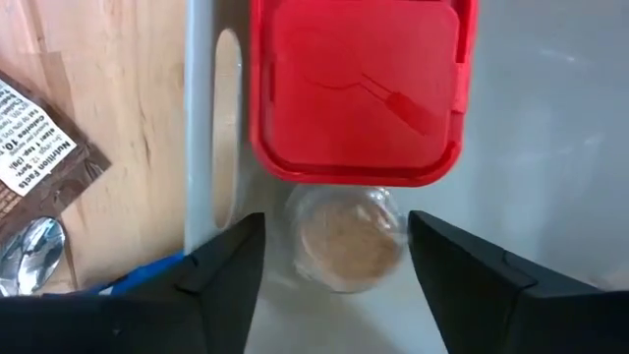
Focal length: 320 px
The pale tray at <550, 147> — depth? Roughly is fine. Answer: 15cm
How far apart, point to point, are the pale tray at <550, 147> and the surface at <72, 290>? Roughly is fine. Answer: 26cm
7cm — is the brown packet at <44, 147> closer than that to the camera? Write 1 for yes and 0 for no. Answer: 0
